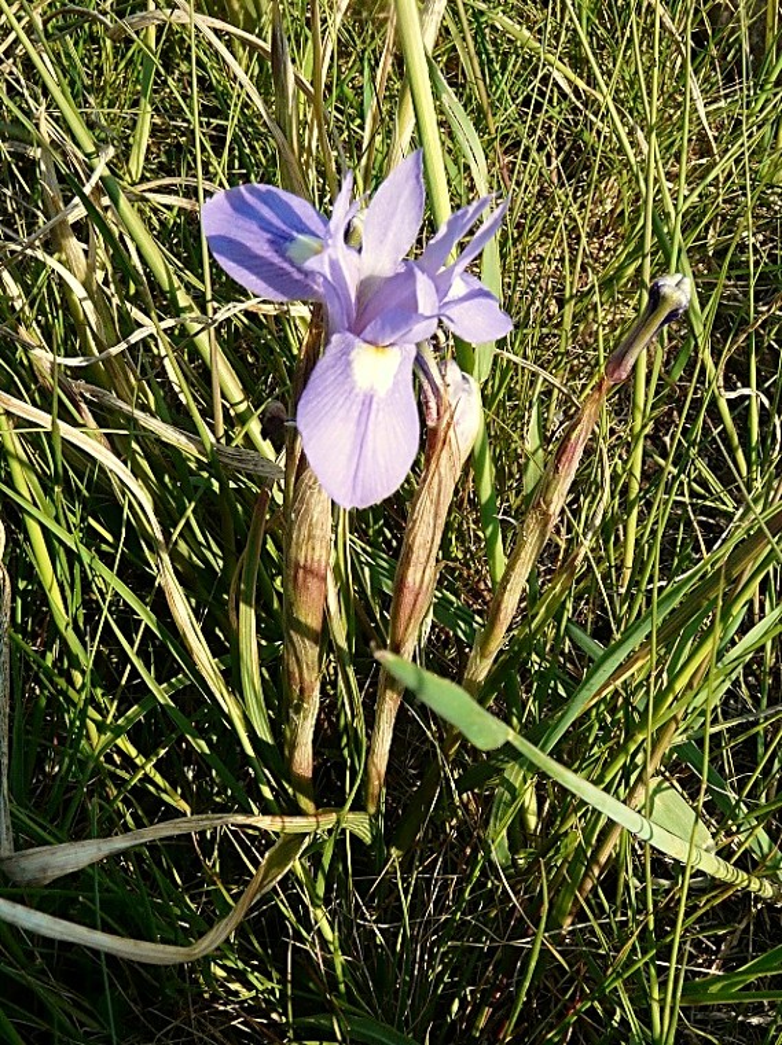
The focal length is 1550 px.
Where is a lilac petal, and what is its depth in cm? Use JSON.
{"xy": [360, 420], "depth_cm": 16.5}
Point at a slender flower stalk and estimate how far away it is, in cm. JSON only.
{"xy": [547, 518], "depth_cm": 19.7}
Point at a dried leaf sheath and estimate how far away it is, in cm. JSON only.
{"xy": [304, 593], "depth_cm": 19.7}
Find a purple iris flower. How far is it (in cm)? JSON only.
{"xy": [359, 312], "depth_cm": 17.8}
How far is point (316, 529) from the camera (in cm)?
18.8
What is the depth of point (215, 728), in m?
0.241
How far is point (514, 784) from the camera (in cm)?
21.8
